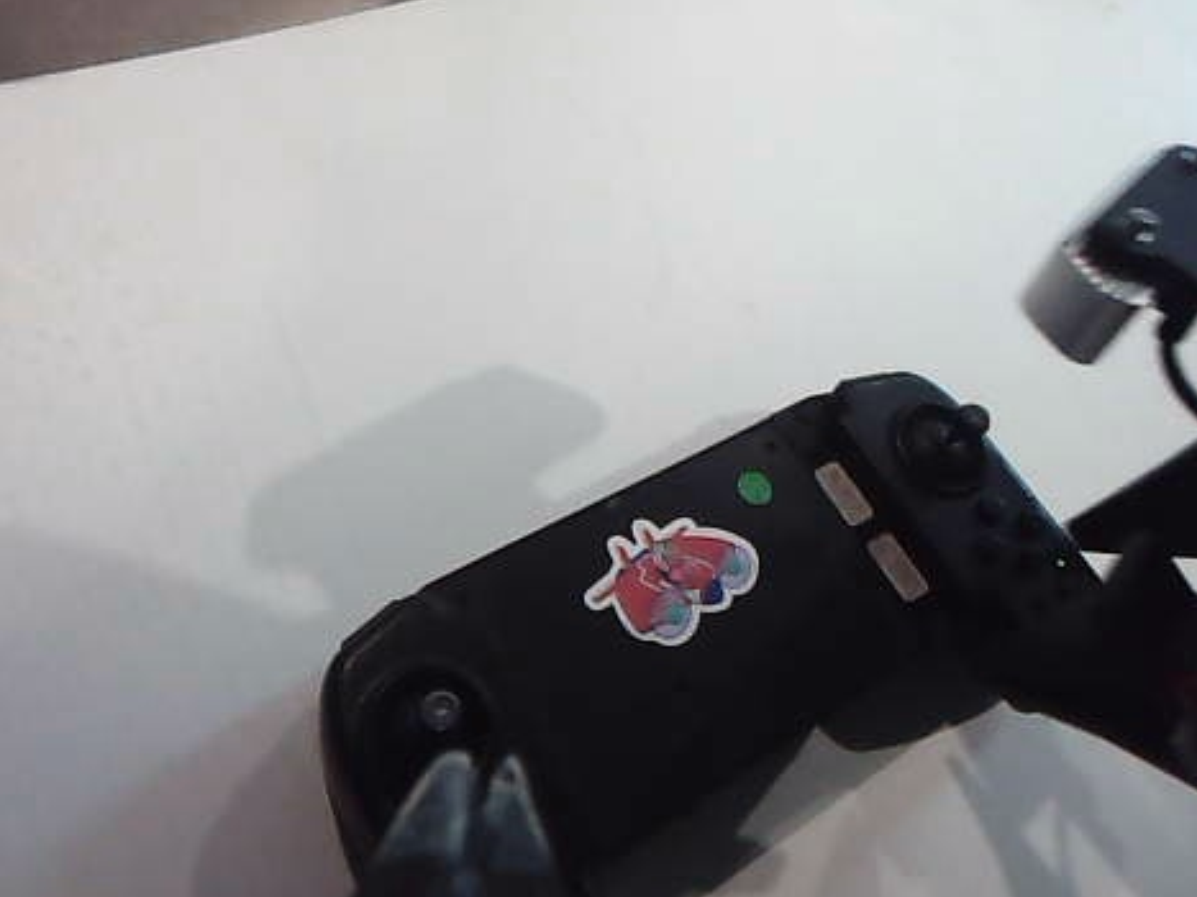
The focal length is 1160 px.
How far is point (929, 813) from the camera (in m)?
0.339
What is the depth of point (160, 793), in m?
0.285
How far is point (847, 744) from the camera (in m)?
0.333
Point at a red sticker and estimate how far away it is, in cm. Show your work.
Location: (680, 572)
Edge pixels: (610, 554), (728, 604)
Size in pixels = sqrt((728 - 610)^2 + (604 - 554)^2) = 128 px
Real size: about 3.5 cm
Distance from the camera = focal length * real size / size in pixels = 1160 * 3.5 / 128 = 31.7 cm
